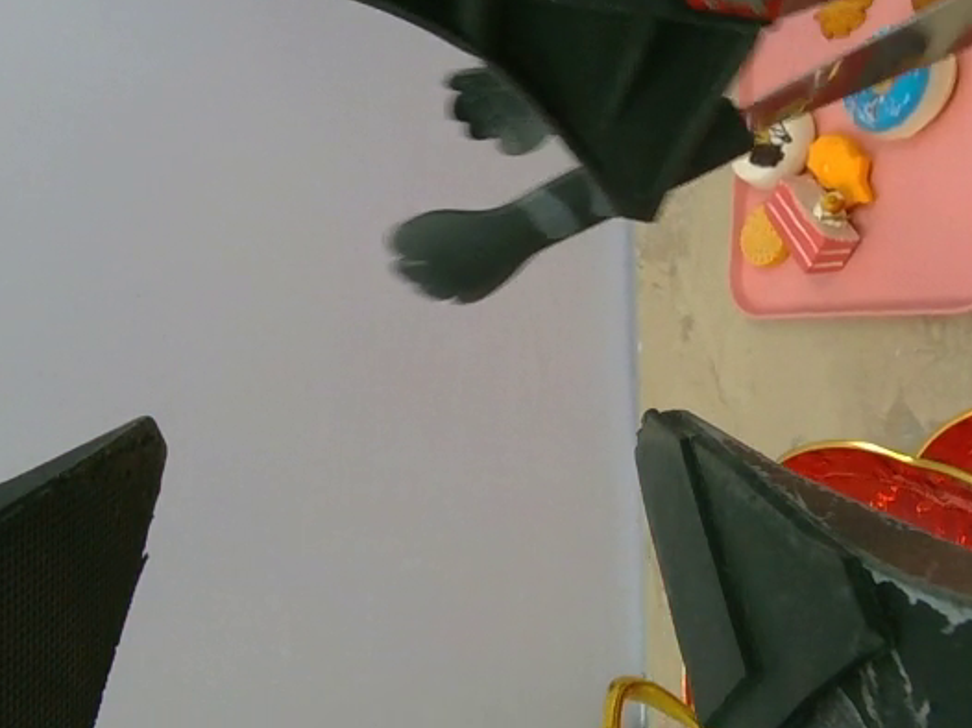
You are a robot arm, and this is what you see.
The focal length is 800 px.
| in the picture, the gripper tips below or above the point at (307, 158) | below |
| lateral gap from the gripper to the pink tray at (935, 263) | right 29.6 cm |
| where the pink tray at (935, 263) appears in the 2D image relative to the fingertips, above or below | above |
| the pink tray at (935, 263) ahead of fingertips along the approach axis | 25.2 cm |
